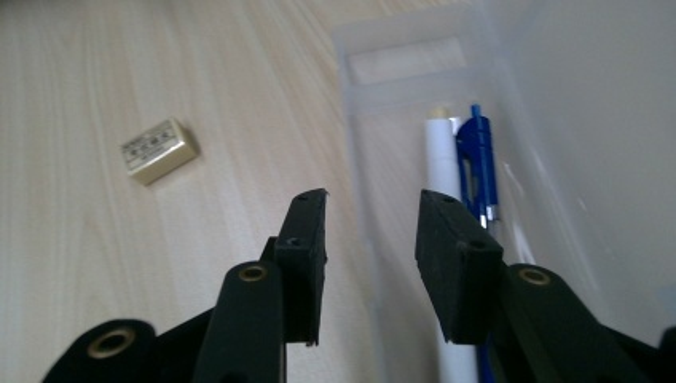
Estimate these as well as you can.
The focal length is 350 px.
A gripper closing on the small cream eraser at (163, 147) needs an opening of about 3.3 cm.
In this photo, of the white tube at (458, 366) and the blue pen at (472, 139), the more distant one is the blue pen.
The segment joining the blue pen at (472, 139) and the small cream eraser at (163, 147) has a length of 14.9 cm.
